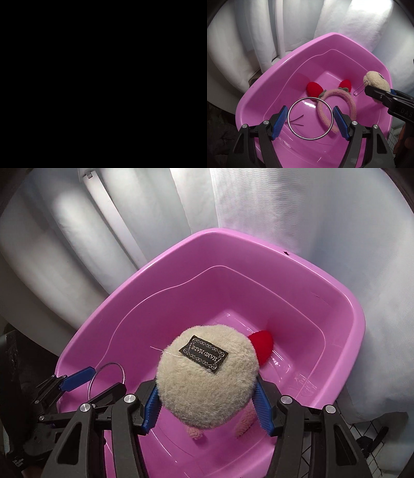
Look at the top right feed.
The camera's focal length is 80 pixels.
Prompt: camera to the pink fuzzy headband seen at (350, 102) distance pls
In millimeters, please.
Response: I'd estimate 265 mm.

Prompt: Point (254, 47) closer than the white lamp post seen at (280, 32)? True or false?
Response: True.

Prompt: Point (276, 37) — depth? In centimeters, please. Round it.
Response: Estimated at 25 cm.

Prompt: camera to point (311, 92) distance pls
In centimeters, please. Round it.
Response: About 27 cm.

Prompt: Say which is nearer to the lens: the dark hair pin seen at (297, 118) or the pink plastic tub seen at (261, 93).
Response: I'd say the pink plastic tub.

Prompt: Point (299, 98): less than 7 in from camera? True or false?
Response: False.

